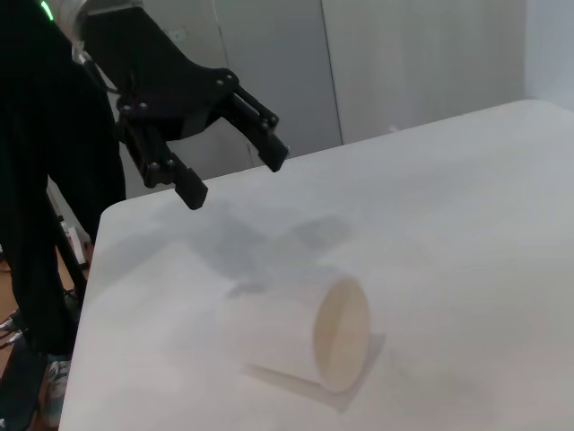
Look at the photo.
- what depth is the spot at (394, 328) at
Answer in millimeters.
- Maybe 390mm.
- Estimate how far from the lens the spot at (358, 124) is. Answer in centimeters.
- Somewhere near 175.3cm.
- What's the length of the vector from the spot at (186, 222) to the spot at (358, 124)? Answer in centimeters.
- Straight line: 124.7cm.
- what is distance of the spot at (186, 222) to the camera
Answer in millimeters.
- Estimated at 588mm.
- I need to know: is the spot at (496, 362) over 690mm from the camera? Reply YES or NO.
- NO
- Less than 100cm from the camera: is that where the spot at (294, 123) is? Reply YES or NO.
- NO
